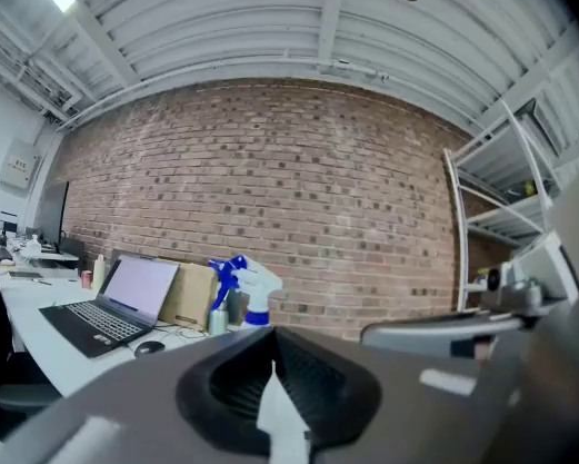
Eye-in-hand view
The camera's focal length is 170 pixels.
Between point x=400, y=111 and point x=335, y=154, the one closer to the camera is point x=335, y=154.
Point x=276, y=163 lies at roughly 90 cm from the camera.
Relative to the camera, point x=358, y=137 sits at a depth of 99 cm.
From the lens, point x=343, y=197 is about 89 cm away.
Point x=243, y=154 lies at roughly 90 cm from the camera.
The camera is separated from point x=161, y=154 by 87 cm.
